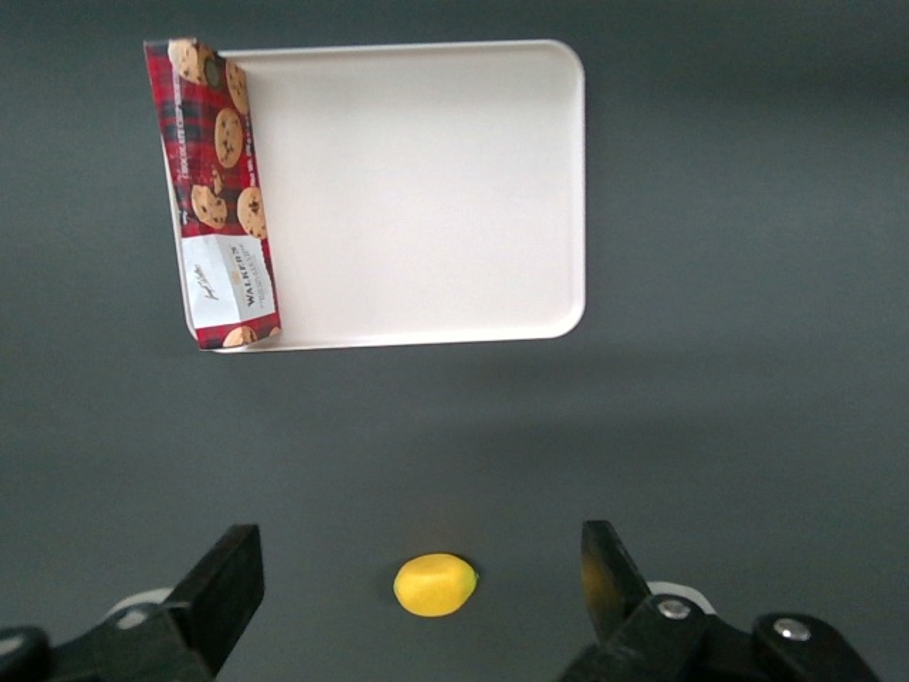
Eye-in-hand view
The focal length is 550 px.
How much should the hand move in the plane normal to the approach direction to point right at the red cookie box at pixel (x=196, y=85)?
left 0.183 m, then up 0.205 m
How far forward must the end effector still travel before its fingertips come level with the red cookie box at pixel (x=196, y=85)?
roughly 0.287 m
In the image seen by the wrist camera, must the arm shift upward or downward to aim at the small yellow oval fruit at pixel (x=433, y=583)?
down
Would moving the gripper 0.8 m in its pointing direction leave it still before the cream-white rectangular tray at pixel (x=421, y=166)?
no
